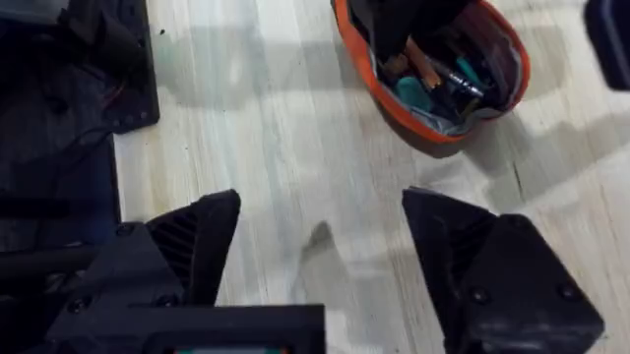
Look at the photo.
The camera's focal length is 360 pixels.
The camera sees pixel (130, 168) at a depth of forty-five centimetres.
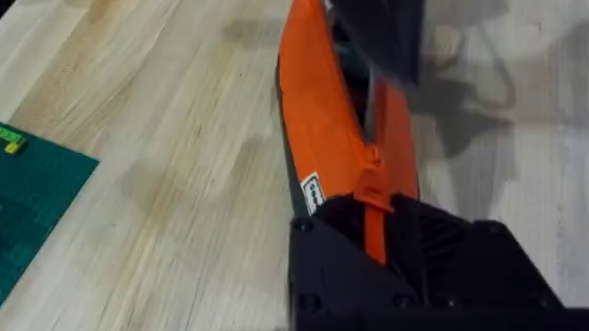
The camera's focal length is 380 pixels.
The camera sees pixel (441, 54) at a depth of thirty-five centimetres.
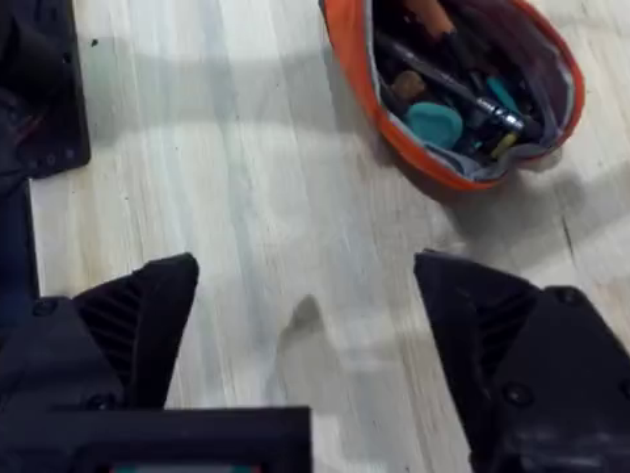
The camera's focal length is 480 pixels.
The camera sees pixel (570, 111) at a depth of twenty-nine centimetres.
